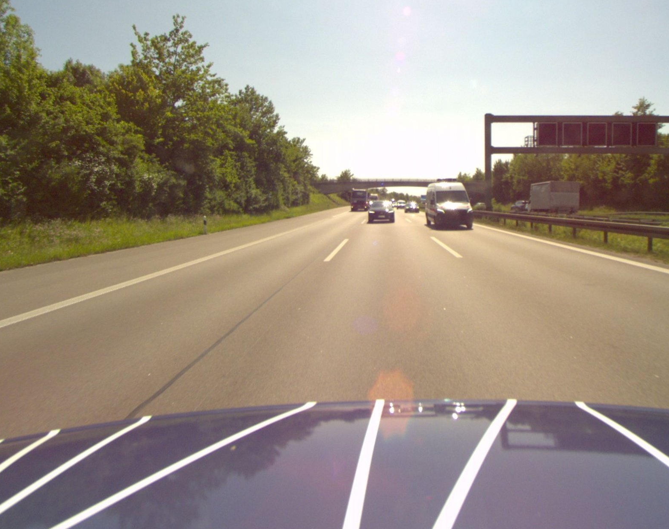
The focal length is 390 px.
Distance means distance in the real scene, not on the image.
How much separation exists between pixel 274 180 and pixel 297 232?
29.1 meters

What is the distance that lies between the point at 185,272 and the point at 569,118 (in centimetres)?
2928

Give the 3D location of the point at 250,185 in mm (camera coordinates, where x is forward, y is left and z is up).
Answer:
(40481, 8386, 8189)

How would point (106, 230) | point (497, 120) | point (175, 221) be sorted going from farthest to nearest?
1. point (497, 120)
2. point (175, 221)
3. point (106, 230)

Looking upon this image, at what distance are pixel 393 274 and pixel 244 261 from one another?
4943 millimetres

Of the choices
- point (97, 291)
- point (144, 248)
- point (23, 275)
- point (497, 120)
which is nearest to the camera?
point (97, 291)

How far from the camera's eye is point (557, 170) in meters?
65.1

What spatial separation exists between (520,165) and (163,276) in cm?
7793

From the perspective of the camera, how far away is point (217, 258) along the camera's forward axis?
12.8 meters

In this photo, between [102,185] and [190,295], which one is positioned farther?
[102,185]

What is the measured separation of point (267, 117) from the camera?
4929 centimetres

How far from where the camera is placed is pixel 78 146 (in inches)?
756

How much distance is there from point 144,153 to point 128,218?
16.4 feet

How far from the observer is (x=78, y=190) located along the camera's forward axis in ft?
60.3

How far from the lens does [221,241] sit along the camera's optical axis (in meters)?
18.6

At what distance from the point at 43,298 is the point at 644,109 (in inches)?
2388

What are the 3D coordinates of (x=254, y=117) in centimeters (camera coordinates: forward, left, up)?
(4594, 940, 1764)

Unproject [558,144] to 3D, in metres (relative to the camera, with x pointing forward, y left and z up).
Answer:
(27.28, -17.39, 9.13)

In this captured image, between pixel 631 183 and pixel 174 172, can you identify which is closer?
pixel 174 172

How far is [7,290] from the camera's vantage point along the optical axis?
30.1 ft

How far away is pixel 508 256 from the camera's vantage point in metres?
11.2

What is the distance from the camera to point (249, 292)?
7851 millimetres

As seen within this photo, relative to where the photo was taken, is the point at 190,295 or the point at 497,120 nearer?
the point at 190,295
